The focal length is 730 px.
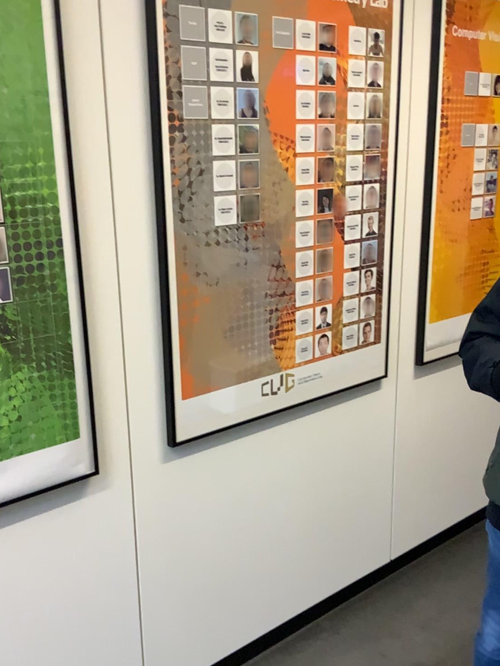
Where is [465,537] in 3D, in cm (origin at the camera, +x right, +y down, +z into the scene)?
(92, 88, 310)

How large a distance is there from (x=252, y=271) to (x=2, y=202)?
737 mm

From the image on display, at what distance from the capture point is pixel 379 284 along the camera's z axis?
2.45 m

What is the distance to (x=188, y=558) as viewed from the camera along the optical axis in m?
2.09

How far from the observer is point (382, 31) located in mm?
2222

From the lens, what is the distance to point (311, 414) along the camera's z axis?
2317 millimetres

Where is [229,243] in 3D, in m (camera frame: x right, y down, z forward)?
(-0.06, -0.24, 1.95)

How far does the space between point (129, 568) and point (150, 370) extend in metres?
0.55

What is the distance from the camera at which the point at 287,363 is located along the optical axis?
86.0 inches

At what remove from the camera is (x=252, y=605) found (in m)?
2.32

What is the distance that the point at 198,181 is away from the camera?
1.85m

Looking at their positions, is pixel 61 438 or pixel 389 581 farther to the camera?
pixel 389 581

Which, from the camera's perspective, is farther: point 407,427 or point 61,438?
point 407,427

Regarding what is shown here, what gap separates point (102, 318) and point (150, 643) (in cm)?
97

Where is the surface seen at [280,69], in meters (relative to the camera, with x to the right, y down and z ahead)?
(0.08, -0.70, 1.97)

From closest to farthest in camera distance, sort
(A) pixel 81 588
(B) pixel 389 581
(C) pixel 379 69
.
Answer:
1. (A) pixel 81 588
2. (C) pixel 379 69
3. (B) pixel 389 581

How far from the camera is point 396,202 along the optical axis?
2432 mm

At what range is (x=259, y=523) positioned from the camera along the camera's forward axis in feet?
7.45

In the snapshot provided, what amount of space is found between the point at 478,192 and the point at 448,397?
796 millimetres

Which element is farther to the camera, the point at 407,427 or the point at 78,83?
the point at 407,427

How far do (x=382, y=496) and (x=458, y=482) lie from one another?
1.70 feet

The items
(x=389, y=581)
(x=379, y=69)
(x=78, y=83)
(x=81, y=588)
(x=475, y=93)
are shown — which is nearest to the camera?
(x=78, y=83)

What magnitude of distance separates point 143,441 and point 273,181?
2.60ft
